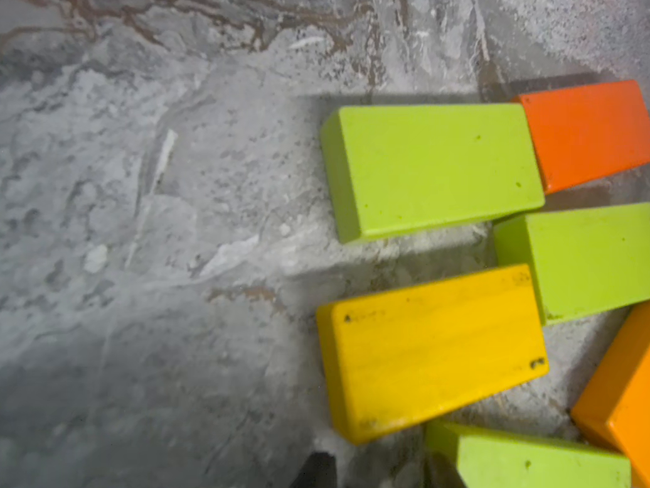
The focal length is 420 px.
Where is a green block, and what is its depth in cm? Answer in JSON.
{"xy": [423, 168], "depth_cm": 10.6}
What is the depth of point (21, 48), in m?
0.08
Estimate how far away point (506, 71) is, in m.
0.14
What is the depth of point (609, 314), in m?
0.14
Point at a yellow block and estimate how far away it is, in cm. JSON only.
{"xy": [423, 348], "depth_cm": 9.6}
